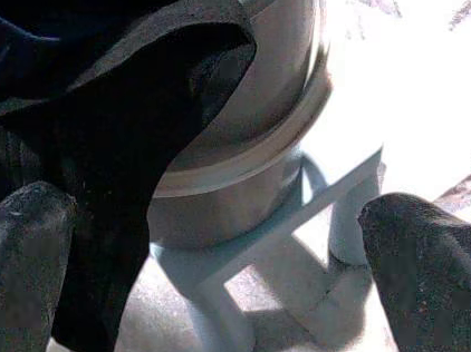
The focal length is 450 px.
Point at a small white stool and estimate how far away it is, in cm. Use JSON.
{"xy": [344, 144], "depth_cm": 50.1}
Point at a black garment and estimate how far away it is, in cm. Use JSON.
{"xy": [163, 74], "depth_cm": 20.2}
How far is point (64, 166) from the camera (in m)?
0.218
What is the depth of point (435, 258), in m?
0.074
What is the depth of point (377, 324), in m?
0.636
